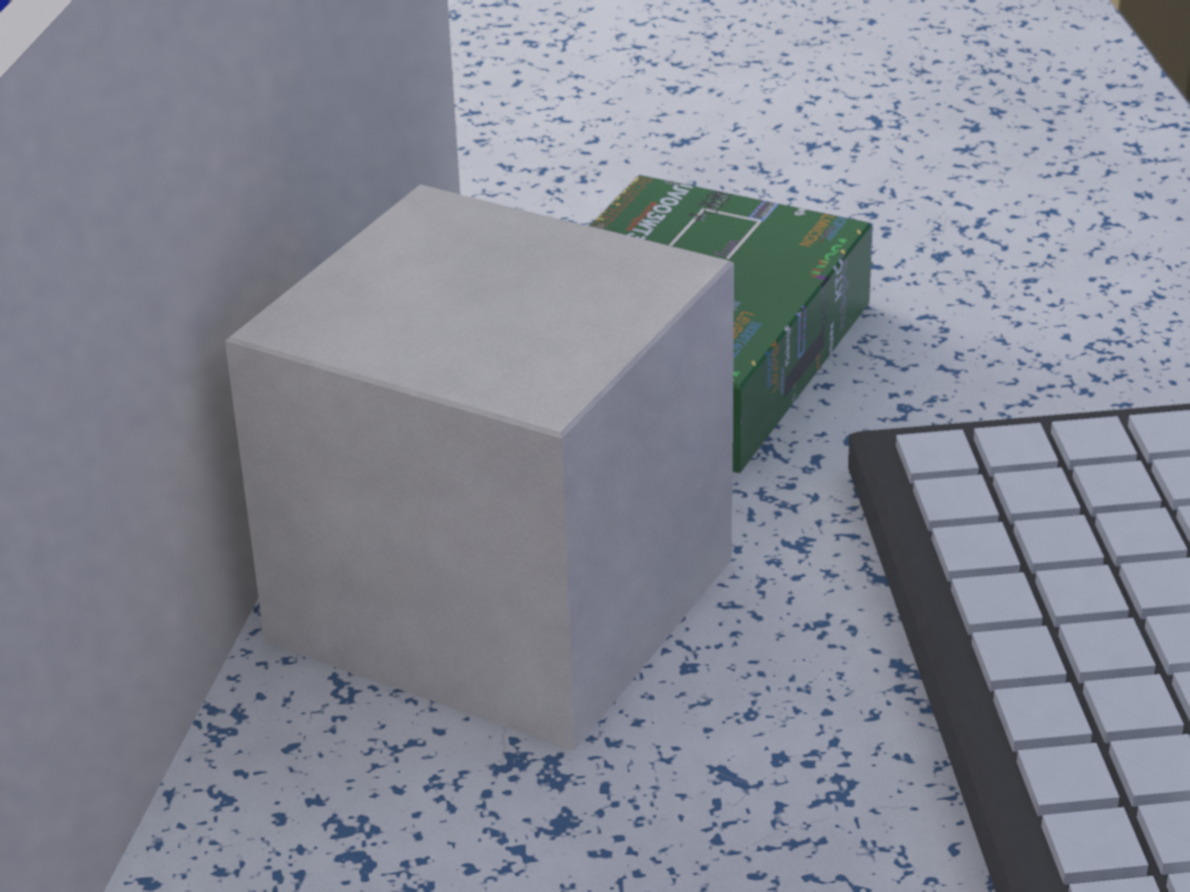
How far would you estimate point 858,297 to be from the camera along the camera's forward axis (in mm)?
652

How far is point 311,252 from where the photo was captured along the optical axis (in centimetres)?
57.6

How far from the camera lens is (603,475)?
491 millimetres

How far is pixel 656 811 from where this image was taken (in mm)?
499

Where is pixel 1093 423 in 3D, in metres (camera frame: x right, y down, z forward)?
(0.120, -0.005, 0.582)

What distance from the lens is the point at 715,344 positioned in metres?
0.526

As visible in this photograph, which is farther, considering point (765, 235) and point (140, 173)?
point (765, 235)

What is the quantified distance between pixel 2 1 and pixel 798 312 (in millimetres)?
208

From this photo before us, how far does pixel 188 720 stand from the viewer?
523 mm

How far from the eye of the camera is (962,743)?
1.625 feet

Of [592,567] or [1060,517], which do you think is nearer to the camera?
[592,567]

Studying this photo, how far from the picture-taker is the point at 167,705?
1.671 ft

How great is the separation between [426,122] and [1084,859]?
299 millimetres

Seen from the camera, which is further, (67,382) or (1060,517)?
(1060,517)

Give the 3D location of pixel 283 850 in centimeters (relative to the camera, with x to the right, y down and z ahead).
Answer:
(-6.3, 8.2, 49.3)

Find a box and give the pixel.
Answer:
(489, 457)

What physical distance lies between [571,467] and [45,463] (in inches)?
4.04

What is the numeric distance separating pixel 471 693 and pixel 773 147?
0.904ft
